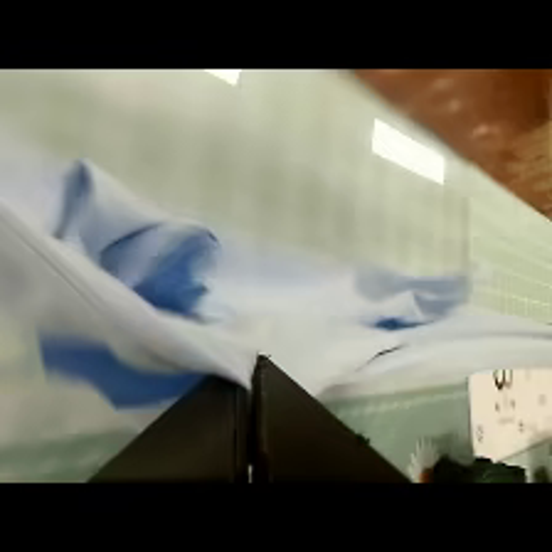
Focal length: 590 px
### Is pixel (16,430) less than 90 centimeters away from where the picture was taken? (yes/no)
yes

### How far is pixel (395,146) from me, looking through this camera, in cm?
approx. 74.5 centimeters

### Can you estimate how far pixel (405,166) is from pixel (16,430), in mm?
approx. 566 millimeters

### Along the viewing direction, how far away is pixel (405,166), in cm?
approx. 76.3 centimeters

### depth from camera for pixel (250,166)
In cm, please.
approx. 55.9 centimeters

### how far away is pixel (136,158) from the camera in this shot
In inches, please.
approx. 18.3 inches

